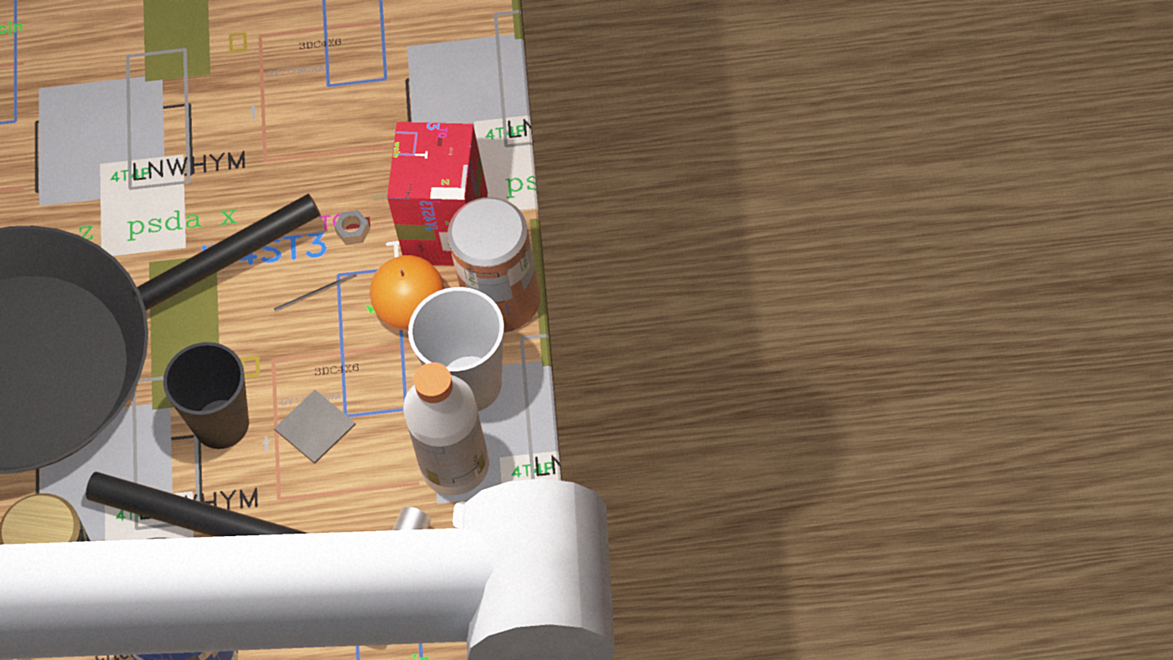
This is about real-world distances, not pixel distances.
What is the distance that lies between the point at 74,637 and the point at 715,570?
51.46 inches

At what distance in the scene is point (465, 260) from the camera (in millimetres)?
2875

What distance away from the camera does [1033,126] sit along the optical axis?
3.86 meters

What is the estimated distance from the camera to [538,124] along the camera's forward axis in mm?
3918

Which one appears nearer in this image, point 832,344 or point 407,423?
point 407,423

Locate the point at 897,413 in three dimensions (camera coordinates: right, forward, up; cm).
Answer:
(33.0, 370.5, -8.8)

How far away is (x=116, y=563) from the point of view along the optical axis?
2427mm

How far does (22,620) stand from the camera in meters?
2.41

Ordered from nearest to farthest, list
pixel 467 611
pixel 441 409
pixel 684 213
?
pixel 467 611, pixel 441 409, pixel 684 213

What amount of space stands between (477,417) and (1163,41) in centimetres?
134.5

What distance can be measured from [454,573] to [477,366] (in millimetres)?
441

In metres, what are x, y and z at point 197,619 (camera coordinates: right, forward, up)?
(-0.270, 2.425, -0.201)

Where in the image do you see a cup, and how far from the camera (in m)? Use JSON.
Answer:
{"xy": [209, 393], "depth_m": 2.952}

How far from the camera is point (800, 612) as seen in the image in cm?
360.4

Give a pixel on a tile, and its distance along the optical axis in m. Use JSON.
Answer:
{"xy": [314, 426], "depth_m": 2.943}

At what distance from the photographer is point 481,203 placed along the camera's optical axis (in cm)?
289.7

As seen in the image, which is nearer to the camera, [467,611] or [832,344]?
[467,611]

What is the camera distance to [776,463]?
3689mm

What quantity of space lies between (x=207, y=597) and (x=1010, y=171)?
1631 mm
